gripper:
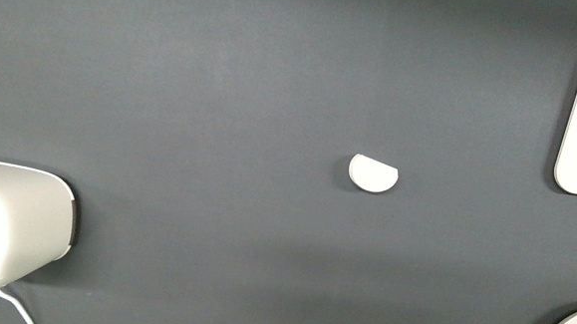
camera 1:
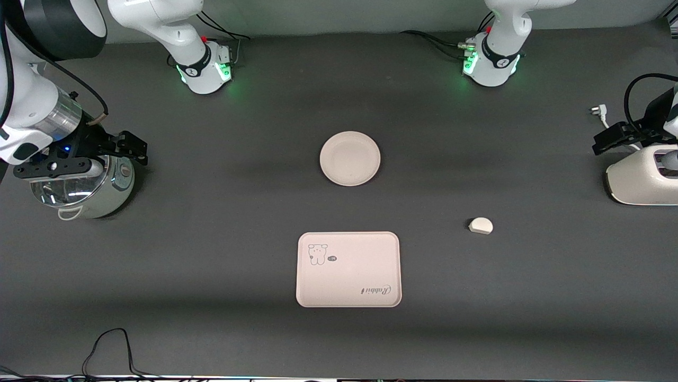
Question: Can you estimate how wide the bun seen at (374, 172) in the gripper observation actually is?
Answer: ~4.3 centimeters

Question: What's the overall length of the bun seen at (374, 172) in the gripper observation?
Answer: ~6.6 centimeters

